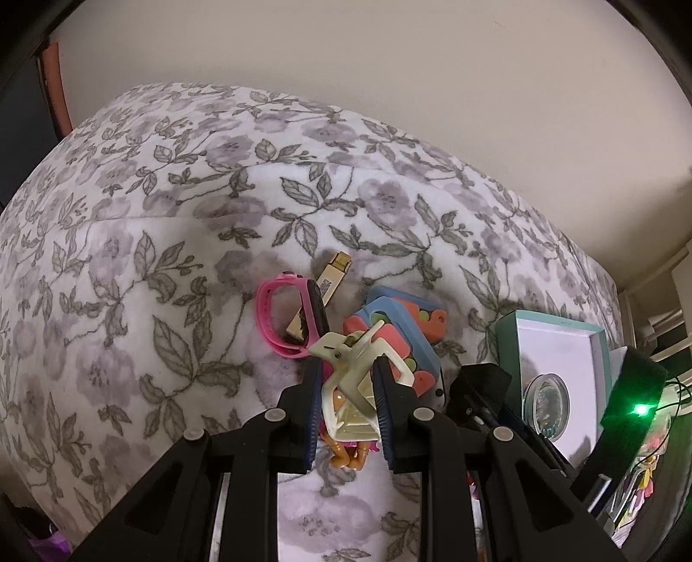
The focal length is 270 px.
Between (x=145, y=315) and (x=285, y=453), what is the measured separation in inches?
7.31

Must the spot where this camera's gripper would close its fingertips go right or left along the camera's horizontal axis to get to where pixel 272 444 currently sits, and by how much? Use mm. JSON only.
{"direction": "left", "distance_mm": 21}

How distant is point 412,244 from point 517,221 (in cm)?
21.4

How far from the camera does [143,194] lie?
22.0 cm

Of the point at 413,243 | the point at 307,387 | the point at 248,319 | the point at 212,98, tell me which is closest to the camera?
the point at 307,387

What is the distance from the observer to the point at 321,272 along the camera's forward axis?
0.733 ft

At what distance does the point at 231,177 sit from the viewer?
0.820ft

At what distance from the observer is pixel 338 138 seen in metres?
0.313

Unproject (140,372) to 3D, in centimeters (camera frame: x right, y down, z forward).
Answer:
(-15.9, 5.9, 15.6)

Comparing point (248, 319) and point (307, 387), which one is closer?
point (307, 387)

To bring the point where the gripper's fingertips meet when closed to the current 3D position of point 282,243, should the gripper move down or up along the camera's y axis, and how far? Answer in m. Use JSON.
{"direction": "up", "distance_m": 0.082}

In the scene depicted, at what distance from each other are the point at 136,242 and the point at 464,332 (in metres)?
0.326

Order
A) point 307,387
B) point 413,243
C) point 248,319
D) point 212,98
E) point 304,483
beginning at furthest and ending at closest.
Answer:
point 212,98, point 413,243, point 248,319, point 304,483, point 307,387

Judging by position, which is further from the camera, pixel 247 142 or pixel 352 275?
pixel 247 142

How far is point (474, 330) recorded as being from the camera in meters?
0.231

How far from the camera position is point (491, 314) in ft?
0.798

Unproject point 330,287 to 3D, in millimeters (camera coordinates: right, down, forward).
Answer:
(-11, -7, 200)

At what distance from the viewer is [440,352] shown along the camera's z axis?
21.5cm

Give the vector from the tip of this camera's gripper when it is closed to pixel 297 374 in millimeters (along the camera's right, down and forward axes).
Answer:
(-34, 22, 55)

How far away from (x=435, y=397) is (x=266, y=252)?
0.178 m

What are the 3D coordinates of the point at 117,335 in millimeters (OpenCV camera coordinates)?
(-190, 33, 161)

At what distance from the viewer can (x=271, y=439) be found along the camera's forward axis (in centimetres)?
6.8

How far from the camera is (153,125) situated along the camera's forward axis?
0.276m

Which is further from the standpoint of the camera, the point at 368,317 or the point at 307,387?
the point at 368,317

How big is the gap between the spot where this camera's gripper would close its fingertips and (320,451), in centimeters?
8.4

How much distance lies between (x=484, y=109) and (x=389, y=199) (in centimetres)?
23.6

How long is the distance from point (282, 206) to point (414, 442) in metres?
0.234
